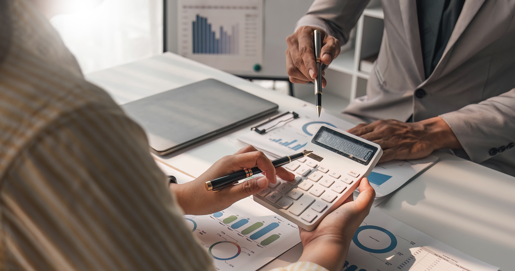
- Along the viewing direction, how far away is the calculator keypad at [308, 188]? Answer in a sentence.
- The distance between the lens and the calculator keypad at [308, 188] is 26.3 inches.
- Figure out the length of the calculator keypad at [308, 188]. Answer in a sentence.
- Physically, the calculator keypad at [308, 188] is about 5.0 inches in length.
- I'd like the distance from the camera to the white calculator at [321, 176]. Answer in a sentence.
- The distance between the lens and the white calculator at [321, 176] is 27.0 inches.
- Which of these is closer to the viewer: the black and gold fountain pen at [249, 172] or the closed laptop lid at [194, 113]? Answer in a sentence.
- Looking at the black and gold fountain pen at [249, 172] and the closed laptop lid at [194, 113], the camera sits closer to the black and gold fountain pen.
